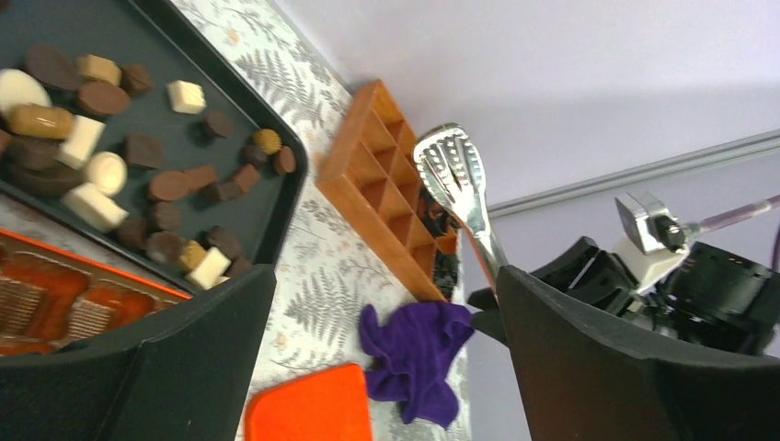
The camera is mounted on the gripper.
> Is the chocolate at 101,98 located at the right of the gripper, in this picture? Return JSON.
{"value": false}
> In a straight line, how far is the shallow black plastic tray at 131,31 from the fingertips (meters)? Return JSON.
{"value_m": 0.373}
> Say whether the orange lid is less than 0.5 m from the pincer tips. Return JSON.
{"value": true}
